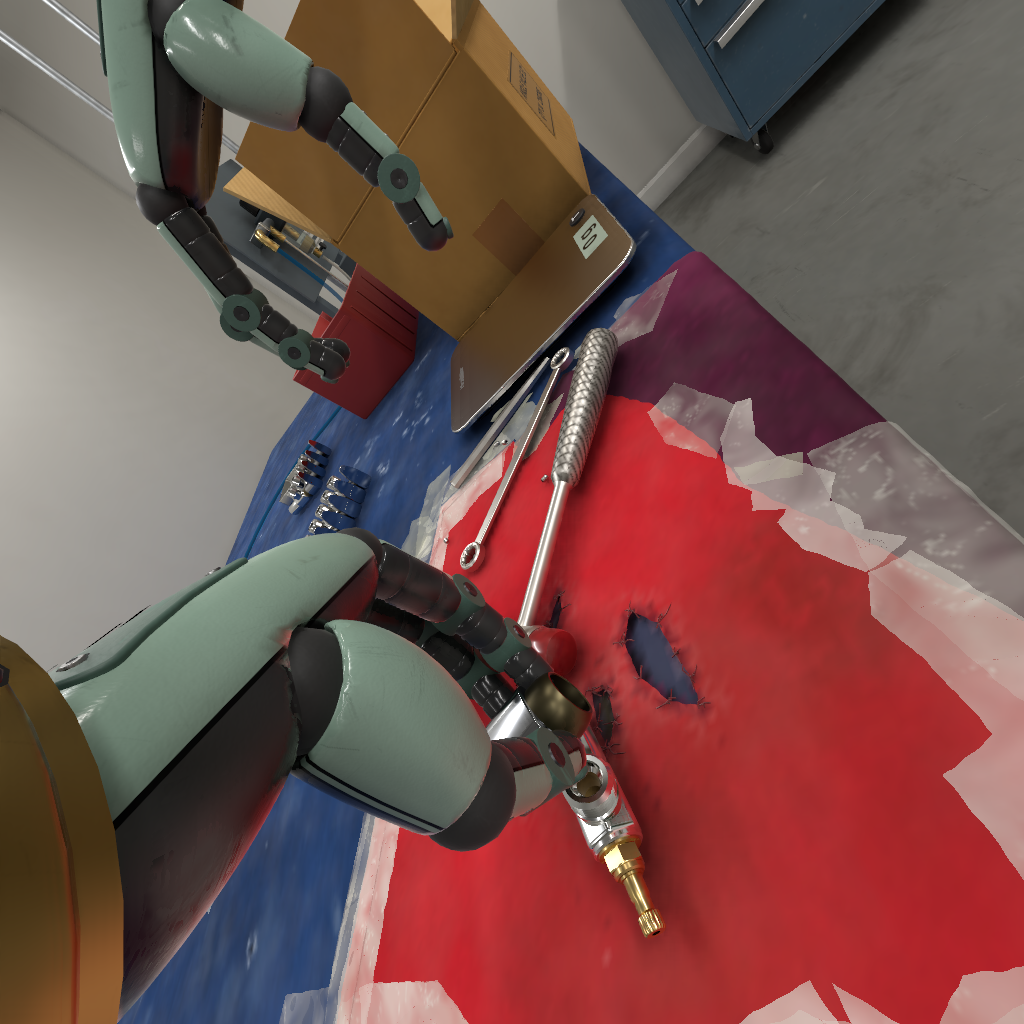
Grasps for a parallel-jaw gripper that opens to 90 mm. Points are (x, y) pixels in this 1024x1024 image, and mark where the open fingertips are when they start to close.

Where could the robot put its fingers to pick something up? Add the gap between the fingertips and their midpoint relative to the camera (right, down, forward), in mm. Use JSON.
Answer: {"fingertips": [[496, 476], [534, 475]], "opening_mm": 50, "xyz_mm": [2, -27, 367]}

